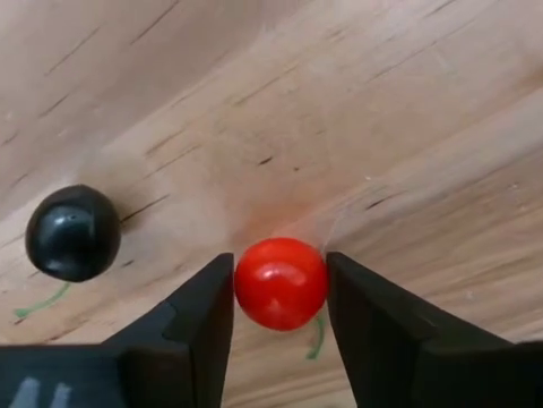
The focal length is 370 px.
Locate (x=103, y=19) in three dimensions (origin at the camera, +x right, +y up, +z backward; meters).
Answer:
(-0.039, 0.043, -0.083)

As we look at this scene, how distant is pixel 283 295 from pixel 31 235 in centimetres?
6.7

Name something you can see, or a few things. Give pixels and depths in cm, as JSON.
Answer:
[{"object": "small red ball", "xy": [279, 282], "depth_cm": 9.4}, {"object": "dark ball", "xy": [75, 231], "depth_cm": 9.0}]

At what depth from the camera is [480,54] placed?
8.5cm

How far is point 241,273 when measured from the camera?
0.098 metres

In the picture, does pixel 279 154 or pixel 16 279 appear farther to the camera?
pixel 16 279

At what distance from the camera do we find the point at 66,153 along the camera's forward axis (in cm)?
9.9

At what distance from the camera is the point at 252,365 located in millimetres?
135

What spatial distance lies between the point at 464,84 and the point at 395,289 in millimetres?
51

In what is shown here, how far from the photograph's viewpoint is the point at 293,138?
9.5 centimetres

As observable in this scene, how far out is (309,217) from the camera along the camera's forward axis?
0.346ft

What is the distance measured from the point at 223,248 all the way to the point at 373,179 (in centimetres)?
4.8

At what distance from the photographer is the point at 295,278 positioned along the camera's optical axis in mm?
95

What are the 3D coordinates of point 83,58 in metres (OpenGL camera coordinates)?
(-0.046, 0.036, -0.087)

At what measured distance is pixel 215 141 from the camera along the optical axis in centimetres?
9.6

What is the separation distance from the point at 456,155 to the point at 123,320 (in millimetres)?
118
